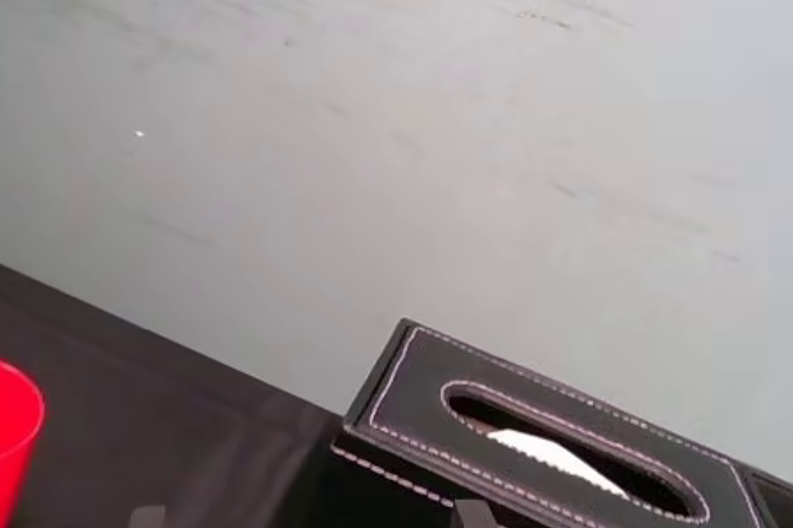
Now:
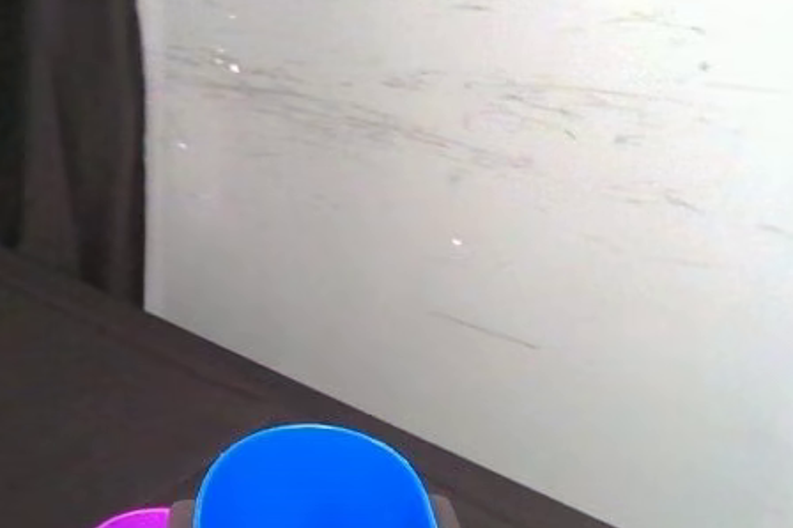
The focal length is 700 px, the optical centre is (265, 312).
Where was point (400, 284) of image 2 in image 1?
[82, 174]
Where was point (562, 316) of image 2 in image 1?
[231, 212]
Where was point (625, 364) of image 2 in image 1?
[284, 260]
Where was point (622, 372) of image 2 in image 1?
[280, 269]
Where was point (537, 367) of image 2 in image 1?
[208, 263]
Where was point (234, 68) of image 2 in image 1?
out of view
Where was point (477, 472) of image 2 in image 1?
[116, 322]
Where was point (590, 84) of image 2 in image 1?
out of view
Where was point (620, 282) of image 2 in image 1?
[282, 181]
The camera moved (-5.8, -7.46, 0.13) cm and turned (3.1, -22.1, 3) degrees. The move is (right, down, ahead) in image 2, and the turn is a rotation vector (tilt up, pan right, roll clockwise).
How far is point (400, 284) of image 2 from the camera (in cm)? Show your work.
Match in image 1: (82, 174)
Lens distortion: small
Corrected for the turn = (82, 174) rotated by (-3.1, 22.1, -3) degrees = (351, 219)
Disparity in y = 219 - 284 = -65 px
Pixels from centre = 219 - 312 = -93 px
Depth = (focal length × move down - pixels from centre × move ahead) / disparity = (700 × (-7.46) - (-93) × 0.13) / (-65) = (-5222 - (-12.09)) / (-65) = -5209.91 / (-65) = 80.2 cm
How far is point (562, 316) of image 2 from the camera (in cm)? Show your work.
Match in image 1: (231, 212)
Lens distortion: small
Corrected for the turn = (231, 212) rotated by (-3.1, 22.1, -3) degrees = (505, 241)
Disparity in y = 241 - 316 = -75 px
Pixels from centre = 241 - 312 = -71 px
Depth = (focal length × move down - pixels from centre × move ahead) / disparity = (700 × (-7.46) - (-71) × 0.13) / (-75) = (-5222 - (-9.23)) / (-75) = -5212.77 / (-75) = 69.5 cm
